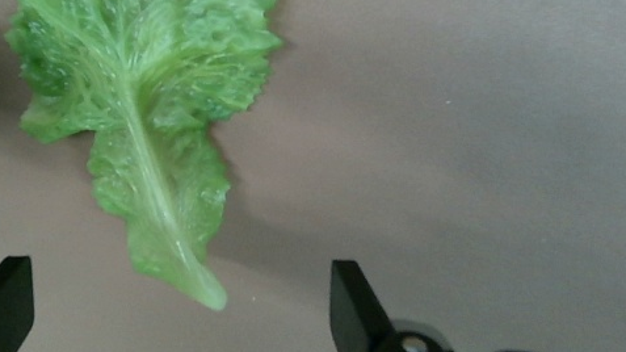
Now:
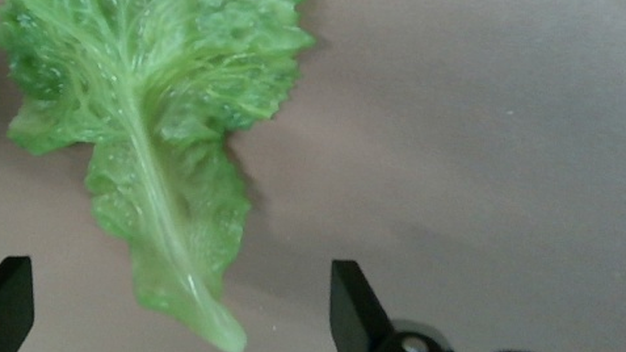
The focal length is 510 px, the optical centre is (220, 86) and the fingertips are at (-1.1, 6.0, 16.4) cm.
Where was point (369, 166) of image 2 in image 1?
[332, 150]
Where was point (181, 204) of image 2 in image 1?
[171, 182]
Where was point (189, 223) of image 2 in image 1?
[178, 199]
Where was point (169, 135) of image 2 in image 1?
[160, 124]
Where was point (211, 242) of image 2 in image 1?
[197, 216]
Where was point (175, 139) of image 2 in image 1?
[165, 127]
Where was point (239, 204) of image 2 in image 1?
[220, 184]
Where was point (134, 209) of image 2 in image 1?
[130, 188]
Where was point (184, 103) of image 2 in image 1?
[172, 96]
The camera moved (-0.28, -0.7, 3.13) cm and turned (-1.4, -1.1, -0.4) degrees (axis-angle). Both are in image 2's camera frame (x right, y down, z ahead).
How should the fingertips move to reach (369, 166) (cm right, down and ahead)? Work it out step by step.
In image 1: (332, 150)
Lens distortion: small
Without the rotation = (332, 150) rotated by (1.4, 1.1, 0.4) degrees = (342, 138)
Shift in y = 138 − 166 = -28 px
Pixels from centre = 138 − 86 = 52 px
Depth = (focal length × move down − pixels from centre × move ahead) / shift = (510 × (-0.7) − 52 × 3.13) / (-28) = (-357 − 162.76) / (-28) = -519.76 / (-28) = 18.6 cm
Right of the camera = (x − centre x) × depth / focal length = (369 − 220) × 18.6 / 510 = 5.4 cm
Down from the camera = (y − centre y) × depth / focal length = (166 − 86) × 18.6 / 510 = 2.9 cm
From the fingertips = (right, down, depth) − fingertips = (5.4, 2.9, 18.6) − (-1.1, 6.0, 16.4) = (6.5, -3.1, 2.2) cm
Between the fingers? no
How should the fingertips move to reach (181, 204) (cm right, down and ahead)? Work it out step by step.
In image 1: (171, 182)
Lens distortion: small
Without the rotation = (171, 182) rotated by (1.4, 1.1, 0.4) degrees = (180, 169)
Shift in y = 169 − 204 = -35 px
Pixels from centre = 169 − 86 = 83 px
Depth = (focal length × move down − pixels from centre × move ahead) / shift = (510 × (-0.7) − 83 × 3.13) / (-35) = (-357 − 259.79) / (-35) = -616.79 / (-35) = 17.6 cm
Right of the camera = (x − centre x) × depth / focal length = (181 − 220) × 17.6 / 510 = -1.3 cm
Down from the camera = (y − centre y) × depth / focal length = (204 − 86) × 17.6 / 510 = 4.1 cm
From the fingertips = (right, down, depth) − fingertips = (-1.3, 4.1, 17.6) − (-1.1, 6.0, 16.4) = (-0.2, -1.9, 1.2) cm
Between the fingers? maybe
